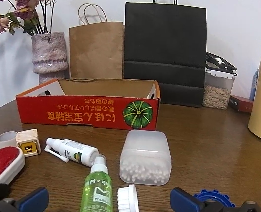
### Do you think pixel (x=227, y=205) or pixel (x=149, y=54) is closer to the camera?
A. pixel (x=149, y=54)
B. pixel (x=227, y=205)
B. pixel (x=227, y=205)

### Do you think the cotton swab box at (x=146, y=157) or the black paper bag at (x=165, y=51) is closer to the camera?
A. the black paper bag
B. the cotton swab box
B. the cotton swab box

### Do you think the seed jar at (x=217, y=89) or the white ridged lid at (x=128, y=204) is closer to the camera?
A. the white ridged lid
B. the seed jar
A. the white ridged lid

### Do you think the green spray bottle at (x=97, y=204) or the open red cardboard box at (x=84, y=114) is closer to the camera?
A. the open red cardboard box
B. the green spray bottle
B. the green spray bottle

